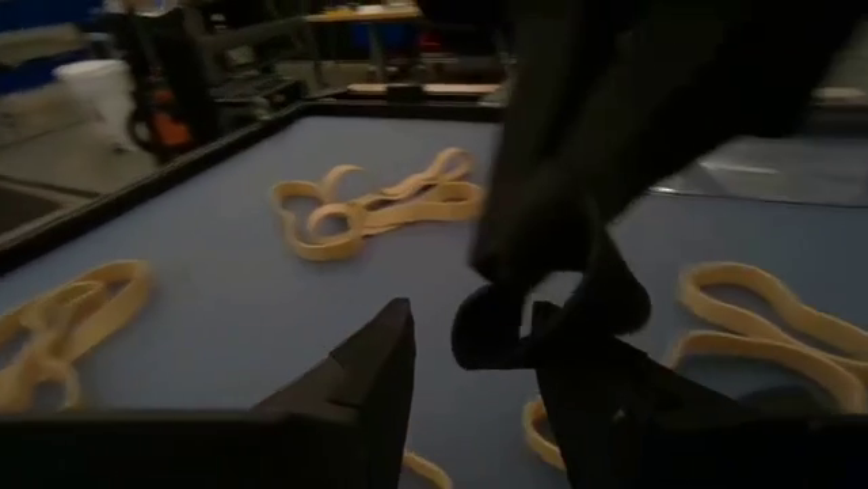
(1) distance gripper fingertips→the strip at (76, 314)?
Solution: ~313 mm
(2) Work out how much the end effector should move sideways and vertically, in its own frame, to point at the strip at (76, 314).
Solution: 254 mm left, 86 mm down
